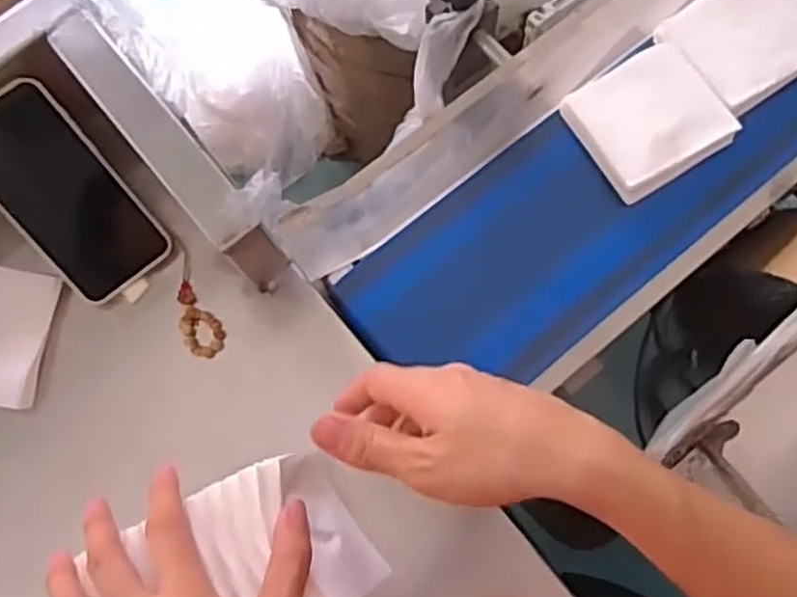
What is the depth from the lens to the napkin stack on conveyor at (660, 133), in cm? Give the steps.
Edge pixels: (591, 157), (707, 83)
Actual size across the view ≈ 10.2 cm
Apparent size = √((707 - 591)² + (157 - 83)²) = 138 px
Focal length ≈ 770 px
Depth = focal length × actual size / apparent size = 770 × 10.2 / 138 = 56.9 cm
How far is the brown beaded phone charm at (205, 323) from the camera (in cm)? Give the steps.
Edge pixels: (177, 293), (222, 351)
Actual size across the view ≈ 5.3 cm
Apparent size = √((222 - 177)² + (351 - 293)²) = 73 px
Depth = focal length × actual size / apparent size = 770 × 5.3 / 73 = 55.9 cm
